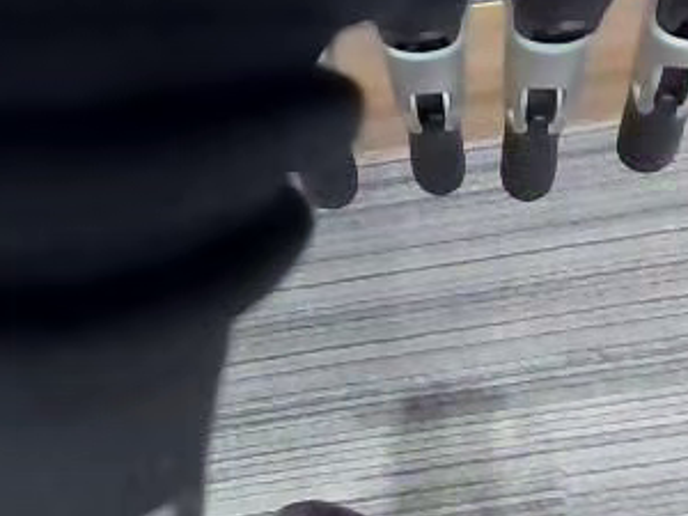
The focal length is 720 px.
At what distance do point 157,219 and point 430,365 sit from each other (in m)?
0.519

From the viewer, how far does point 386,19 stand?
84 millimetres

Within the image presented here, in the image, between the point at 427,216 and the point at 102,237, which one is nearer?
the point at 102,237

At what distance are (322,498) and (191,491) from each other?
493mm

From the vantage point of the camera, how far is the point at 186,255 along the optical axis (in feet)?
0.220

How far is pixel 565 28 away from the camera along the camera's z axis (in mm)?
121

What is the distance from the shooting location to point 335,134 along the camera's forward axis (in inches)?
3.08

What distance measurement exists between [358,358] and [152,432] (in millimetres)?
508

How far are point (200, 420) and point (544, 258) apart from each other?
0.538m

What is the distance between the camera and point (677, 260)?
57.0 cm

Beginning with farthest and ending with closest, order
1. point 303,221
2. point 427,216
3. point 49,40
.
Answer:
1. point 427,216
2. point 303,221
3. point 49,40

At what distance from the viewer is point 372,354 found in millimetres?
577

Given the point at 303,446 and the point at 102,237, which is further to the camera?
the point at 303,446

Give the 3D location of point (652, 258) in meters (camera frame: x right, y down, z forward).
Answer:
(0.255, 0.001, 0.574)

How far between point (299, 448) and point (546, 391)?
0.641 ft

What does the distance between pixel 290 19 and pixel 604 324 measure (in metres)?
0.545

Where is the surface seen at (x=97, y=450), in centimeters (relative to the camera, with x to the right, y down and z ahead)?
(-2.2, 1.8, 7.1)

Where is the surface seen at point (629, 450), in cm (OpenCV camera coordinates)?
(21.5, 14.6, 53.1)

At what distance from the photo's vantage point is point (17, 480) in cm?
6.9

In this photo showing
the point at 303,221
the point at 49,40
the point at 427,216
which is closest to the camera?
the point at 49,40

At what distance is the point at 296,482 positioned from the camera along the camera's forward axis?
1.822 ft

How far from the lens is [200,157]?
0.064 metres
